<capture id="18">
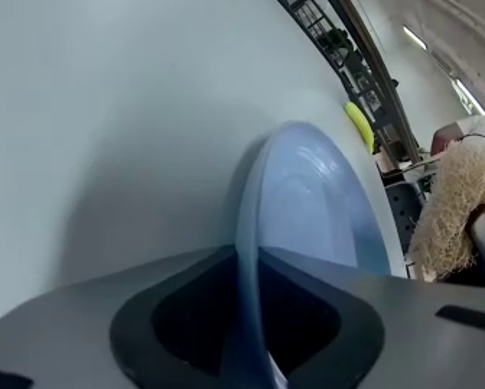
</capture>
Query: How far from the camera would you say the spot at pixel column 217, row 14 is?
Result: Around 0.21 m.
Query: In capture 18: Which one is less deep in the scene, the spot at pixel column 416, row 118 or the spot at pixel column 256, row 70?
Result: The spot at pixel column 256, row 70.
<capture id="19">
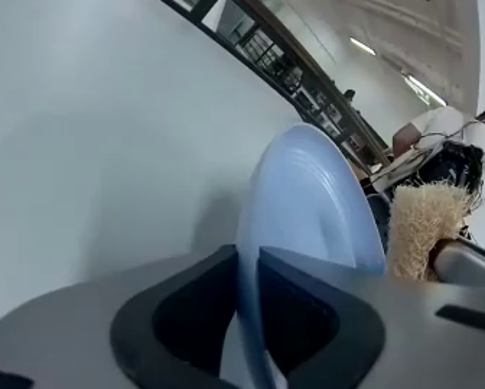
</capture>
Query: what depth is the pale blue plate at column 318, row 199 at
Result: Around 0.20 m.
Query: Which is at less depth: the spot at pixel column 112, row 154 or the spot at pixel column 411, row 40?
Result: The spot at pixel column 112, row 154.
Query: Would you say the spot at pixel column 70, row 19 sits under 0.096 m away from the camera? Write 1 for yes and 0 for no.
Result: 0
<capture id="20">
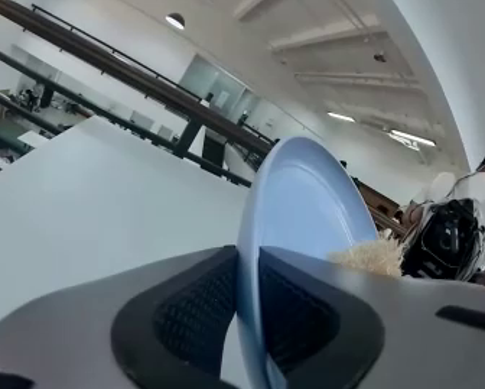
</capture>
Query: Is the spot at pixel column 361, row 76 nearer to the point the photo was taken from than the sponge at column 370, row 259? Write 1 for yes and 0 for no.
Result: 0
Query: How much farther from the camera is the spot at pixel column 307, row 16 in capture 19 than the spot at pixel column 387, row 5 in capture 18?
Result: 1.19 m.
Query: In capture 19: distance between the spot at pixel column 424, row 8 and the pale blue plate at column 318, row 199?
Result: Around 5.10 m.
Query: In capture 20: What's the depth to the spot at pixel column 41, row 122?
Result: Around 0.71 m.
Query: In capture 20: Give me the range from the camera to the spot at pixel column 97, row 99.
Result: Around 4.90 m.
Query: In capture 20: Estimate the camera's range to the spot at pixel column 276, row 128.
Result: Around 6.61 m.
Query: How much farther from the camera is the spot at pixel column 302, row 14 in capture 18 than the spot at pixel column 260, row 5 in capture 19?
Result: 3.72 m.
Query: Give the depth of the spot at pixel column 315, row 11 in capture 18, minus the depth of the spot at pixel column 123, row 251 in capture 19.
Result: 4.02 m.
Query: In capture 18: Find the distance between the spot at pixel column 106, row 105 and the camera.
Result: Around 0.09 m.
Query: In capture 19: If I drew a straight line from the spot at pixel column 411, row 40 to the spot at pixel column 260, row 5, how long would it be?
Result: Around 5.40 m.
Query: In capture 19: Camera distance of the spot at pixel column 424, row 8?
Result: Around 2.38 m.
